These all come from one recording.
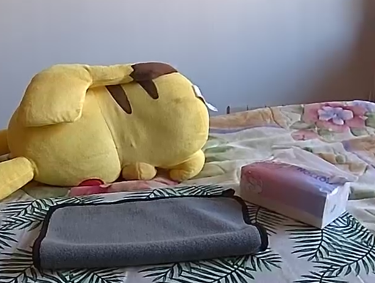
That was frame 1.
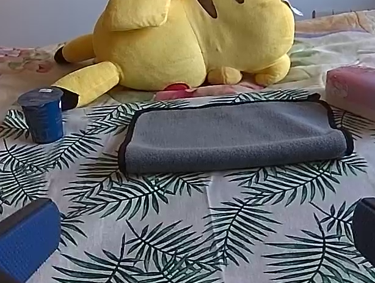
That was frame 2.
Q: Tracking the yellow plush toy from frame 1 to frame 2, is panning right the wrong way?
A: No
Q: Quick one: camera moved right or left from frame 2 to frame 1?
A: Right
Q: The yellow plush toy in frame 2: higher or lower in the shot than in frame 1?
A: Higher
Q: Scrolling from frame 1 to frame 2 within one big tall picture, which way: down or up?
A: Down
